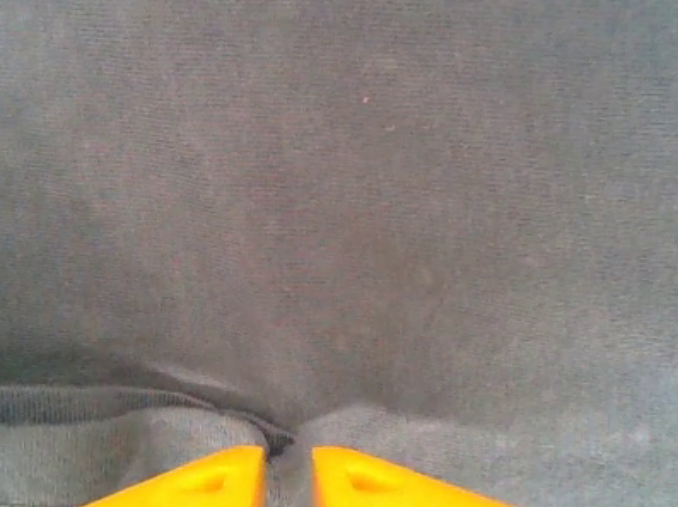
**the depth at the spot at x=499, y=154 (m)? Format: JSON**
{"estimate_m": 0.093}

**Would you say the spot at x=419, y=451 lies more than 0.08 m from where the camera is? Format: JSON**
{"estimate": true}

**What is the true 3D distance from the spot at x=499, y=154 to the spot at x=506, y=130 (m)? Format: JSON**
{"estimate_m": 0.003}

**Give me the depth of the spot at x=106, y=31. (in m) Format: JSON**
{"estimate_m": 0.095}

**What's the z-distance of the spot at x=506, y=130 from the camera (m)? Format: JSON**
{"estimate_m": 0.092}

**The spot at x=419, y=451 from the spot at x=45, y=197, distance (m)? Format: JSON**
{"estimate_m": 0.072}

